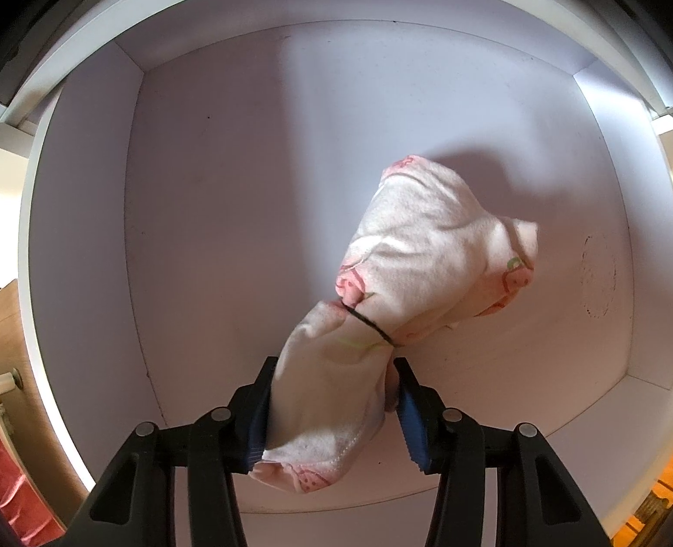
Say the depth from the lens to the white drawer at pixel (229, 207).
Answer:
14.7 cm.
